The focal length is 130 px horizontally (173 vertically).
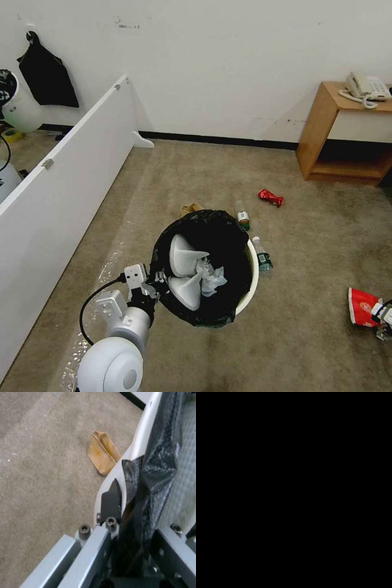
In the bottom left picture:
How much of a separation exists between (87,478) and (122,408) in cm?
64.4

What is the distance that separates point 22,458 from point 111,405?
0.695 meters

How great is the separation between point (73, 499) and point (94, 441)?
0.233 m

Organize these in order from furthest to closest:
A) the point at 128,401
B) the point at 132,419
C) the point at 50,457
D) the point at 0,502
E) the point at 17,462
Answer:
the point at 128,401 > the point at 132,419 > the point at 50,457 > the point at 17,462 > the point at 0,502

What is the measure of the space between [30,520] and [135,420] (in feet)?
2.948

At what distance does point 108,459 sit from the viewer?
59.6cm

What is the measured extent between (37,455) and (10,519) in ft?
0.665

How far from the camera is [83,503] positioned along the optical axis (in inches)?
20.05

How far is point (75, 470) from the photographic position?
0.562 m

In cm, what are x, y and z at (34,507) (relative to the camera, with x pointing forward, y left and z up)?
(43.3, 20.0, -4.1)

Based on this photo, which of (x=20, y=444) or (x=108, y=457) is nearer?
(x=20, y=444)

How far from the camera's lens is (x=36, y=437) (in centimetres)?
55.4

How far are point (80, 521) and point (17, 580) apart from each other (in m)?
0.211

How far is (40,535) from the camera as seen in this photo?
1.326 feet

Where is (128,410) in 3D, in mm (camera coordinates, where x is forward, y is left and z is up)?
(1027, -244, 471)

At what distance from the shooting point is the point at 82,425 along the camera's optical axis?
27.99 inches

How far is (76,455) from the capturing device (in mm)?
601

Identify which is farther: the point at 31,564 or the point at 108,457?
the point at 108,457

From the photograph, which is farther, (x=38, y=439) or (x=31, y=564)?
(x=38, y=439)

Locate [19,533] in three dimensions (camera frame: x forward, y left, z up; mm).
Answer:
(386, 219, -91)

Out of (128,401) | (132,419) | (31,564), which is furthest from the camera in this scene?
(128,401)

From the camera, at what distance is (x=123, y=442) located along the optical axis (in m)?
0.798

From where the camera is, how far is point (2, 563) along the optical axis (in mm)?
344
